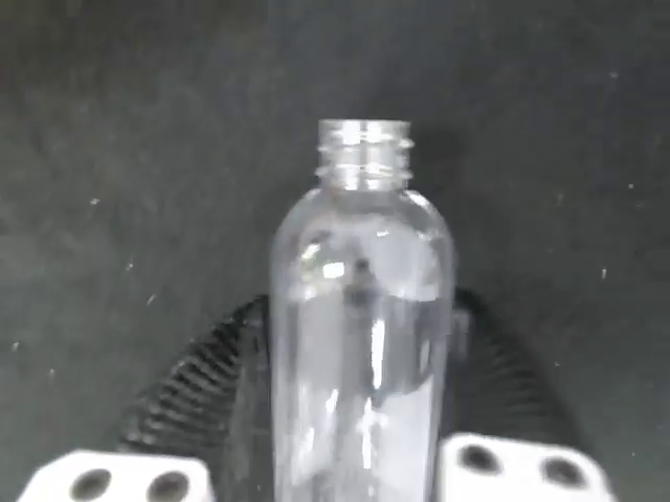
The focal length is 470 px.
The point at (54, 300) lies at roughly 145 mm from the camera.
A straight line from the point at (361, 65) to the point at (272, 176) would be 36 mm long.
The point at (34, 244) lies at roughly 136 mm from the camera.
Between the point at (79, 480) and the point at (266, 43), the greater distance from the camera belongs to the point at (266, 43).
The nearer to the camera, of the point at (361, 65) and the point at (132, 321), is the point at (361, 65).
